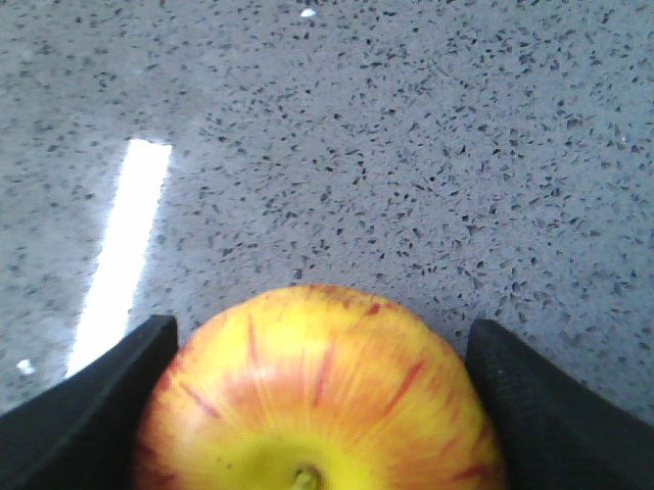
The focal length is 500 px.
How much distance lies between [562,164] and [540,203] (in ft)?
0.047

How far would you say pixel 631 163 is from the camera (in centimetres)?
15.3

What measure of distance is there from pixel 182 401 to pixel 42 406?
0.021 m

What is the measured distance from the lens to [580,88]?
0.521 ft

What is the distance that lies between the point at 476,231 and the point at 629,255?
44mm

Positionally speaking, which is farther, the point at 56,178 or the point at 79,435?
the point at 56,178

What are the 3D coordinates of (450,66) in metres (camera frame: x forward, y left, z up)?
(0.163, -0.040, 0.053)

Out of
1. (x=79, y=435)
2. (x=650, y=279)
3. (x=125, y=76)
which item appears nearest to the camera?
(x=79, y=435)

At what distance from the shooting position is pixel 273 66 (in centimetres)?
16.8

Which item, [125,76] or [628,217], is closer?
[628,217]

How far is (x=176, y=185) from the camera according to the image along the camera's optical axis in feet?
0.529

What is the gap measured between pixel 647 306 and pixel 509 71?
81mm

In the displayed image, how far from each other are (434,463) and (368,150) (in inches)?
3.95

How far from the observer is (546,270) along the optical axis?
148 mm

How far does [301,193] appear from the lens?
6.22 inches

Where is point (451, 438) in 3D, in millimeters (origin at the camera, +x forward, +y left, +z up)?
(83, -21, -34)

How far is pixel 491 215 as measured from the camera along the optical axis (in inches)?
6.00

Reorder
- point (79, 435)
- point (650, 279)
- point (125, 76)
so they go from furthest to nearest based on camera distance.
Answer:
1. point (125, 76)
2. point (650, 279)
3. point (79, 435)

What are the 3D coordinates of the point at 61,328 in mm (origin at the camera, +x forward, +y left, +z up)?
(154, 80, -30)

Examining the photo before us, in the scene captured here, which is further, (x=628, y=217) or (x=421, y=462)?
(x=628, y=217)

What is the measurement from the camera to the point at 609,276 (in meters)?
0.146

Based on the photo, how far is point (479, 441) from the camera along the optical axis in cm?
8.7

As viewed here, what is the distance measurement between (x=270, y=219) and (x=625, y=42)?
0.413ft
